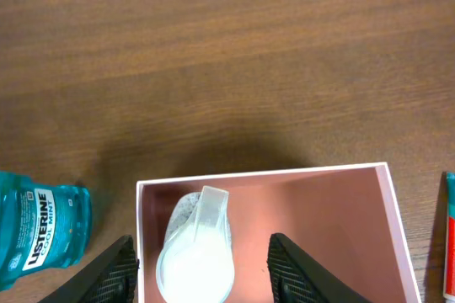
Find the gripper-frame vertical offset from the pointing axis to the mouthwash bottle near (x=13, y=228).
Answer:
4.8 centimetres down
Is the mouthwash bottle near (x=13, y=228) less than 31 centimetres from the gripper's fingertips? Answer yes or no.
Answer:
Yes
